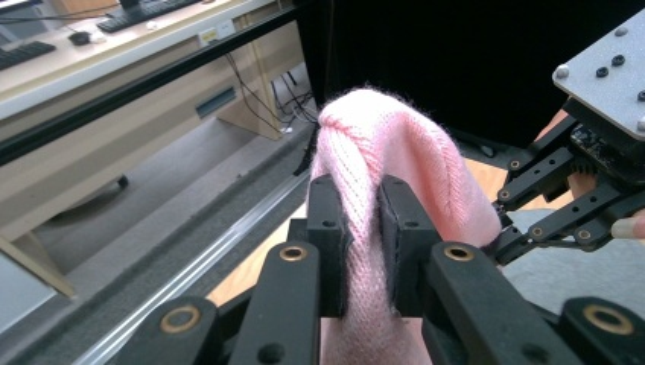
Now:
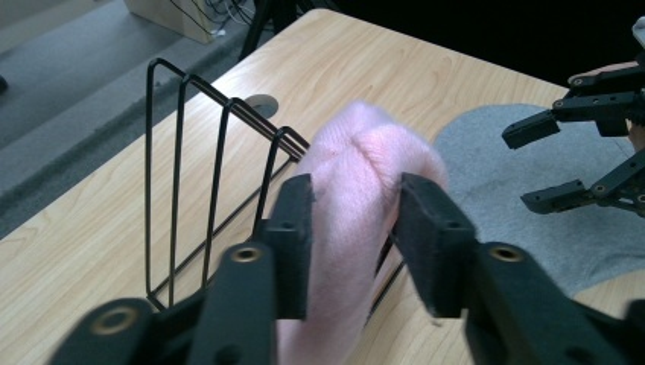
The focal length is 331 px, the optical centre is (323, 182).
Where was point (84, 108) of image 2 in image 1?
[182, 198]
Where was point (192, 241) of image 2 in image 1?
hidden
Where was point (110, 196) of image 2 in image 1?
[251, 284]
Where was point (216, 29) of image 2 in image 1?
[285, 127]
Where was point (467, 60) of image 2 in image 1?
[499, 172]
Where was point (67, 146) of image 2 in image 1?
[170, 231]
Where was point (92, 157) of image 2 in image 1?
[188, 239]
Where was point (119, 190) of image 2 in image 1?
[256, 279]
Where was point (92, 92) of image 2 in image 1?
[188, 184]
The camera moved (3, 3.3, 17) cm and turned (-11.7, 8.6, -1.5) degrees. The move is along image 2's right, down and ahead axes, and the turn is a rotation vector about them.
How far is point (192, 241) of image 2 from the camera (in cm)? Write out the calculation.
Same point in image 1: hidden, so can't triangulate
Depth by eye ≈ 30.8 cm
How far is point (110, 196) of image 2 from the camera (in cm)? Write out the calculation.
Same point in image 1: (251, 284)
Lens distortion: small
With the camera's turn undone = (251, 284) rotated by (11.7, -8.6, 1.5) degrees = (199, 214)
Parallax in x = 199 - 110 = 89 px
Pixels from centre = 199 - 323 = -124 px
Depth = (focal length · move right - pixels from centre · move ahead) / parallax = (331 · 3 - (-124) · 17) / 89 = (993 - (-2108)) / 89 = 3101 / 89 = 34.8 cm
